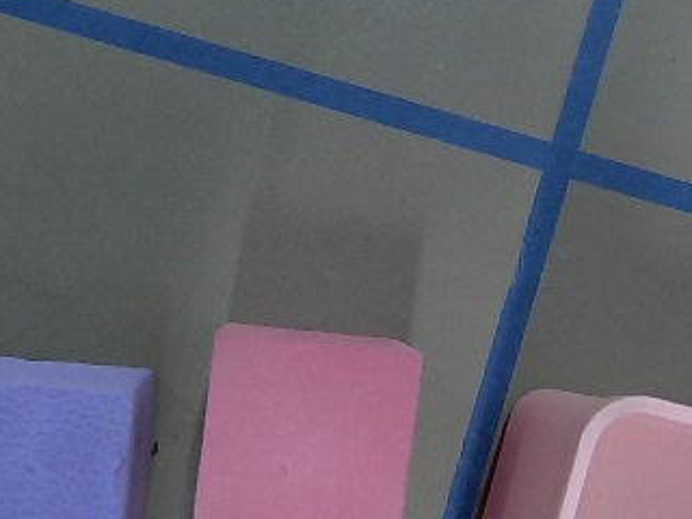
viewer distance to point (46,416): 27.5 cm.
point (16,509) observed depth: 27.4 cm.
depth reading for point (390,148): 34.3 cm.
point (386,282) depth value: 34.3 cm.
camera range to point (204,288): 33.7 cm.
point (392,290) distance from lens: 34.3 cm.
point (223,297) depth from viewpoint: 33.8 cm.
